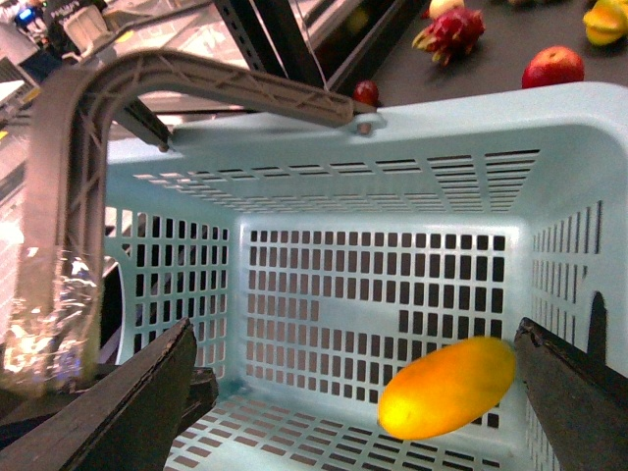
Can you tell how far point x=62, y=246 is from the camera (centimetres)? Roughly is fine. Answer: 13
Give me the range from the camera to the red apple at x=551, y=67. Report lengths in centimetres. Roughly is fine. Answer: 63
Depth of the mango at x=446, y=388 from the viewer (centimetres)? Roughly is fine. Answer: 32
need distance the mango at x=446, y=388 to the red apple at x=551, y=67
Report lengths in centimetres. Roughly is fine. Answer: 59
